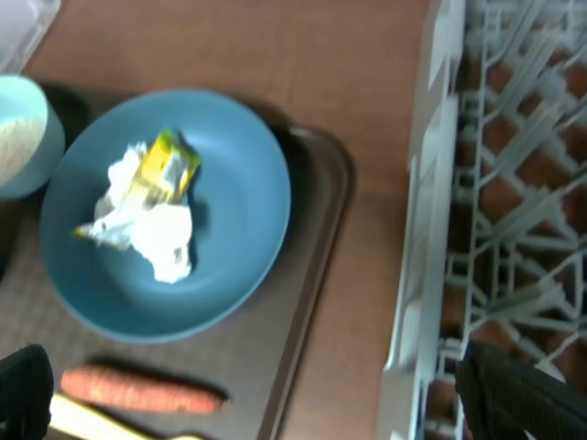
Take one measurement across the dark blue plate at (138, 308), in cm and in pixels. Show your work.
Actual span ≈ 20.2 cm
Edges: (70, 309), (260, 119)
Span in the image = √((260 - 70)² + (309 - 119)²) = 269 px
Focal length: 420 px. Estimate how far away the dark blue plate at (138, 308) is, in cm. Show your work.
Depth = focal length · actual span / span in the image = 420 · 20.2 / 269 = 31.5 cm
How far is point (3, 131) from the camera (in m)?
0.422
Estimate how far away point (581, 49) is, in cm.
31.4
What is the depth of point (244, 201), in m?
0.348
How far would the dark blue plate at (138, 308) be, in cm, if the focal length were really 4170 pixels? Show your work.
Depth = focal length · actual span / span in the image = 4170 · 20.2 / 269 = 313.1 cm
